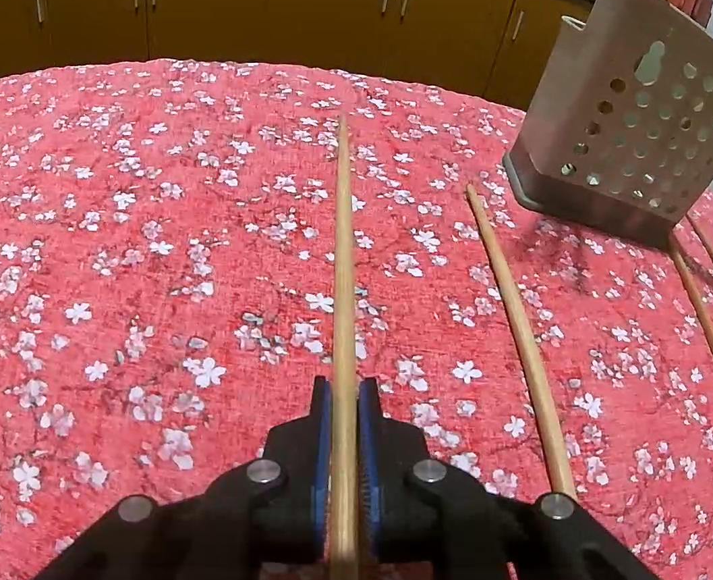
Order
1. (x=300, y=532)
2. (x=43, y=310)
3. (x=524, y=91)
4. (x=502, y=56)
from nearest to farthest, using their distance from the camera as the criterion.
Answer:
(x=300, y=532)
(x=43, y=310)
(x=502, y=56)
(x=524, y=91)

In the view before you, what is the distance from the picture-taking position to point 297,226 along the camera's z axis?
17.6 cm

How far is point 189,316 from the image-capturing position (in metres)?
0.138

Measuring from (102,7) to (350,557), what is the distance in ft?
4.761

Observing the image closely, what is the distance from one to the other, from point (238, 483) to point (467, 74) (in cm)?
142.6

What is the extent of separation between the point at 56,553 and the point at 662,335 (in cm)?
27.4

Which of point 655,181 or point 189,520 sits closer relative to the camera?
point 189,520

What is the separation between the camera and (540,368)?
14.4 centimetres

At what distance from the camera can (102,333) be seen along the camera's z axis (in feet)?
0.412

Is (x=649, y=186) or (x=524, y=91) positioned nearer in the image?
(x=649, y=186)

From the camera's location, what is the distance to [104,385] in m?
0.115

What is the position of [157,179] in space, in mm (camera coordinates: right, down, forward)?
(-97, -54, 181)

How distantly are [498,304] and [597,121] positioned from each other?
111 mm

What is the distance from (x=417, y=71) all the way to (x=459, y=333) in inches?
50.76

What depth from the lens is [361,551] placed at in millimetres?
100

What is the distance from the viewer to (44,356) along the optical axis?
0.375 ft

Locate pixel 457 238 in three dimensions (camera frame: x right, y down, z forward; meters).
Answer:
(0.047, -0.024, 0.191)

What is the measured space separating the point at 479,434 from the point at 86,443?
0.419 ft

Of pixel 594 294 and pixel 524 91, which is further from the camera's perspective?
pixel 524 91

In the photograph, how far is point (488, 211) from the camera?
21.0 centimetres

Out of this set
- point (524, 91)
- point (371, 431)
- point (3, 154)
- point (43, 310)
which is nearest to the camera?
point (371, 431)

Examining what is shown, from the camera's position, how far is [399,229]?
0.187 m

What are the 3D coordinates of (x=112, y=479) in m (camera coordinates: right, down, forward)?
(-0.071, 0.055, 0.097)
